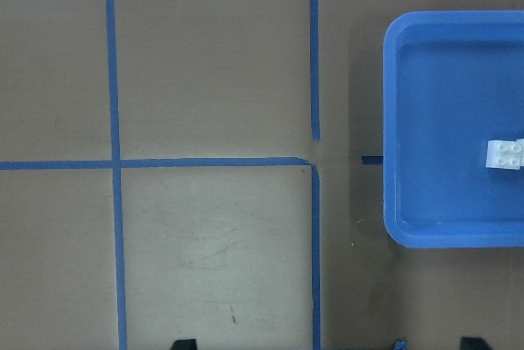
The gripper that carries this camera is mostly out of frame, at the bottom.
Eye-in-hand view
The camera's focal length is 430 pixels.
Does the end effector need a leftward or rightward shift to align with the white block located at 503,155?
right

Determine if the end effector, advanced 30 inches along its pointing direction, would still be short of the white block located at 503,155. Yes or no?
no

